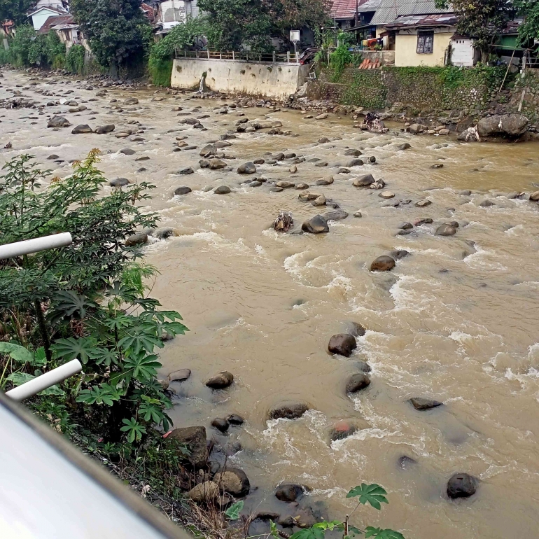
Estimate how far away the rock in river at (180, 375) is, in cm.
662.1
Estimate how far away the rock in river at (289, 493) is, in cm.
491.8
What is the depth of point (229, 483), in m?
4.930
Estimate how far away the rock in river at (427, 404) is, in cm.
603.5
